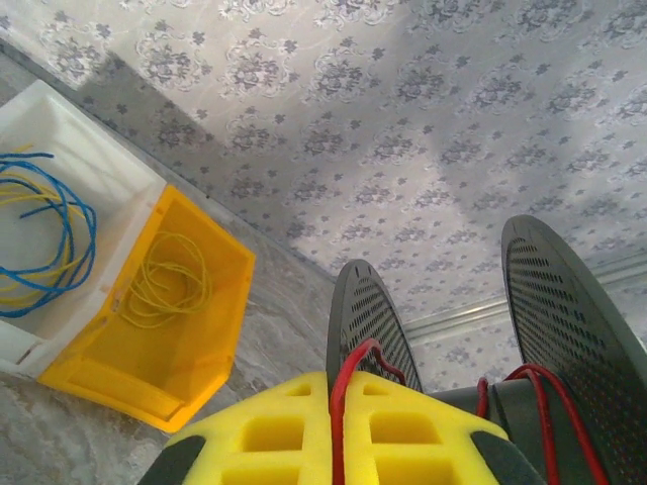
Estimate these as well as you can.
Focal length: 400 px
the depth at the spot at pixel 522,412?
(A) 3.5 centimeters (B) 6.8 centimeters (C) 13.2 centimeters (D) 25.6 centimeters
(C)
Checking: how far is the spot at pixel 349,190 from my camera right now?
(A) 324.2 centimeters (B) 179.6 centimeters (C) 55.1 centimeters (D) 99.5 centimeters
(C)
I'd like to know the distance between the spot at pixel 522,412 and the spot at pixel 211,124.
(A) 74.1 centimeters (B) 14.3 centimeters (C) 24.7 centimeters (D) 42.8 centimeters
(D)
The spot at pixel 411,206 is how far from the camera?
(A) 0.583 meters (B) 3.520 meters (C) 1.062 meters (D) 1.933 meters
(A)
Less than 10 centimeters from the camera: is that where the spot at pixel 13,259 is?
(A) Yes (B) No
(B)
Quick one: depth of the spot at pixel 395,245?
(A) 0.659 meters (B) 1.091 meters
(A)
